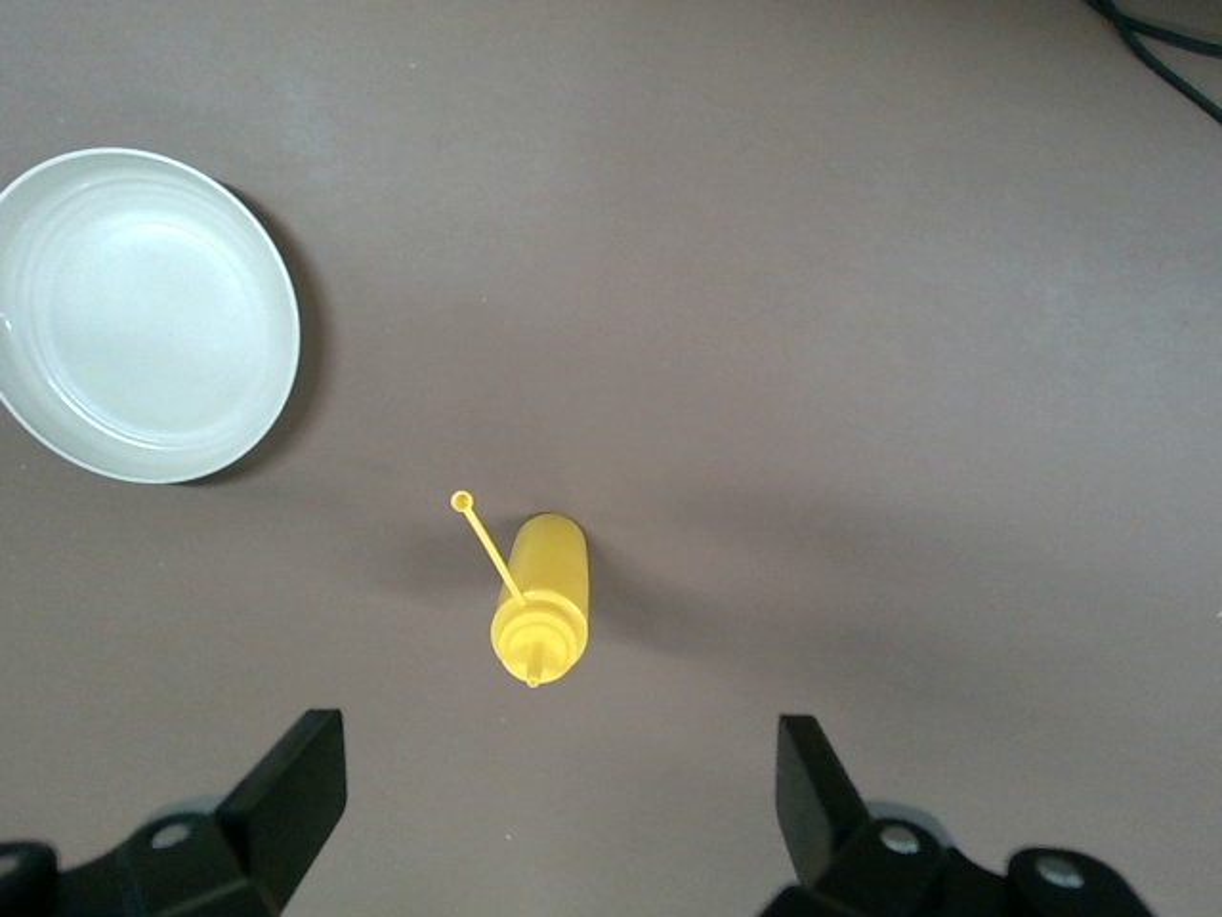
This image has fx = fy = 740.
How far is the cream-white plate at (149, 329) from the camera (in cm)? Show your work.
Actual size: about 19.8 cm
Edges: (149, 153), (149, 482)
Size in pixels = 482 - 153 = 329 px
Depth = focal length * actual size / size in pixels = 740 * 19.8 / 329 = 44.5 cm
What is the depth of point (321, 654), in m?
0.513
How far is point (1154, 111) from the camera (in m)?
0.443
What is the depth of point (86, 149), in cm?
42.1
